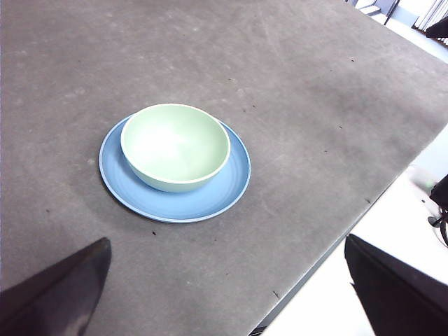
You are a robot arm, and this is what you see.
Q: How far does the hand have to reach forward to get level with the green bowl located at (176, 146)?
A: 34.7 centimeters.
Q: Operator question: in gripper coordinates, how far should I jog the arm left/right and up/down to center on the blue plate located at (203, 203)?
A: 3.5 centimeters left and 11.7 centimeters down.
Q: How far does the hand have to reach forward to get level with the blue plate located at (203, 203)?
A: 26.8 centimeters.
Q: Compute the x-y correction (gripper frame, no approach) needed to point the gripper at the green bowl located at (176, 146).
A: 7.9 centimeters left and 6.4 centimeters down.
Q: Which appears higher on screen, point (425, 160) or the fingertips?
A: Point (425, 160).
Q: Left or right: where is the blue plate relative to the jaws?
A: Left.
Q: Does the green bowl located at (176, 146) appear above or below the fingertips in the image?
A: Above.
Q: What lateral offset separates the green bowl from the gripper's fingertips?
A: 7.9 centimeters left.
